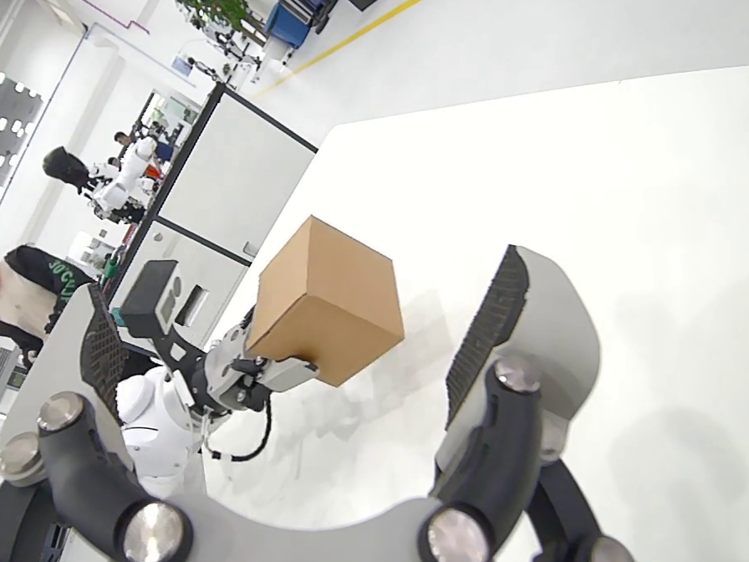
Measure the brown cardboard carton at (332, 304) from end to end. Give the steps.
Actual size ≈ 9.7 cm
Edge pixels: (311, 360), (357, 241)
Size in pixels = √((357 - 311)² + (360 - 241)²) = 128 px
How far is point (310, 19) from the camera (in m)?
3.935
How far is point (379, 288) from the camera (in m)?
0.298
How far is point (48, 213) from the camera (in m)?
5.280
